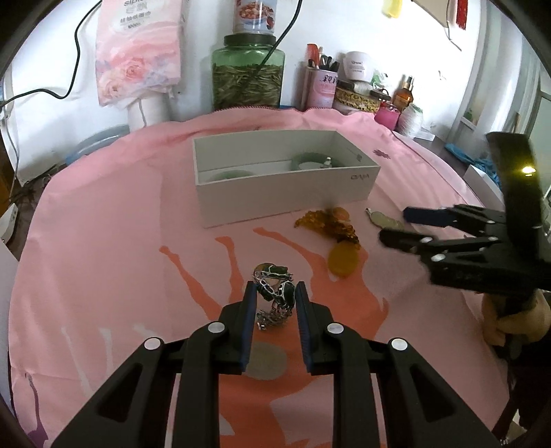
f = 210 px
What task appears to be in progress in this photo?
Picking up small jewellery-like items
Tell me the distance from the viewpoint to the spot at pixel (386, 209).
0.225 m
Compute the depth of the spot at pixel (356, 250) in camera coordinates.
0.169 m
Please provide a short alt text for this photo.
Two dark grippers work above a pink patterned tabletop with small ornaments and an open container.
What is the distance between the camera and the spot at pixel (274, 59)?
0.251 m
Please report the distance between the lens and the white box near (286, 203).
0.194 m
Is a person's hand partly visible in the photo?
Yes, part of a hand is visible at the right edge of the photo.
